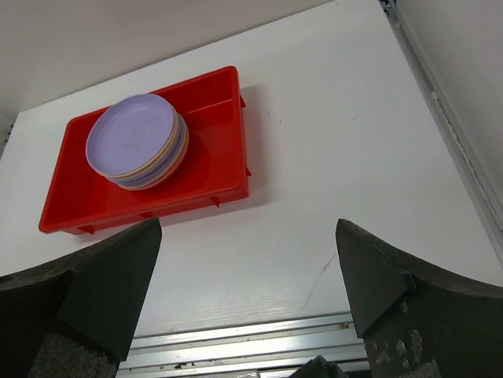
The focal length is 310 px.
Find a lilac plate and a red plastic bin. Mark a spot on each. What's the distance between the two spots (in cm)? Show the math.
Lilac plate: pixel (131, 131), depth ≈ 64.8 cm
Red plastic bin: pixel (84, 202), depth ≈ 69.5 cm
Difference across the image ≈ 19.8 cm
Depth difference = 69.5 - 64.8 = 4.7 cm
Straight-line distance = √(difference across the image² + depth difference²) = √(19.8² + 4.7²) = 20.4 cm
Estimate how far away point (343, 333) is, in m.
0.434
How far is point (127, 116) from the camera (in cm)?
66.9
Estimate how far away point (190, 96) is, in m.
0.686
